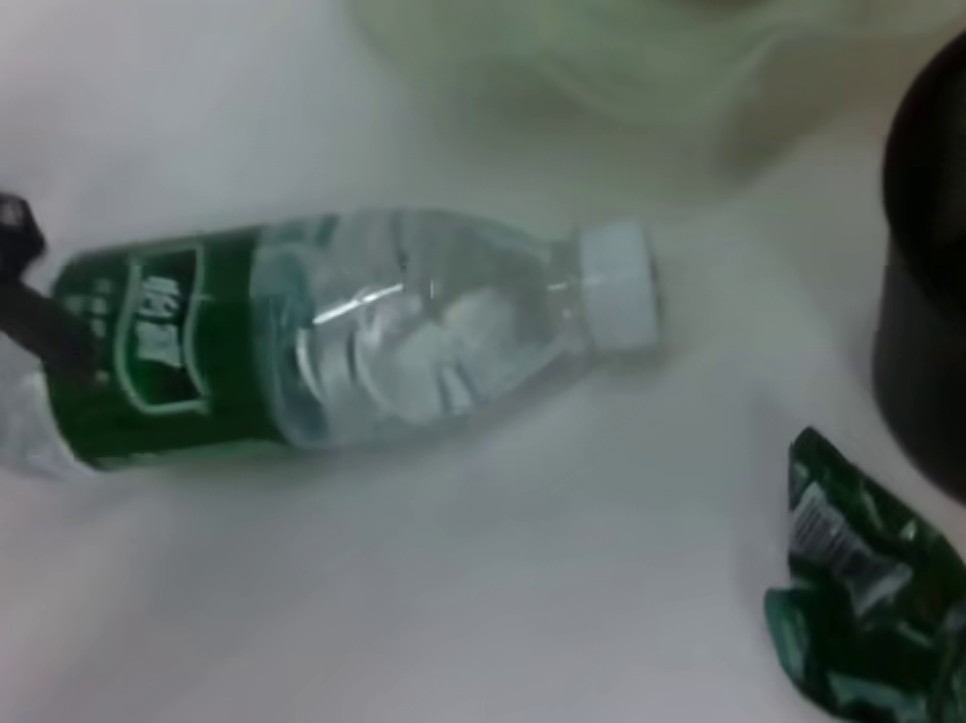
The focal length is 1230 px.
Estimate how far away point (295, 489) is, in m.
0.340
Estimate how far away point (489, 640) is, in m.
0.311
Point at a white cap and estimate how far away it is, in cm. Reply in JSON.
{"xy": [619, 293], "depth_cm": 30.3}
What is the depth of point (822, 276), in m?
0.338
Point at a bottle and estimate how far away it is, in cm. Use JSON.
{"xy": [352, 329], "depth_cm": 30.1}
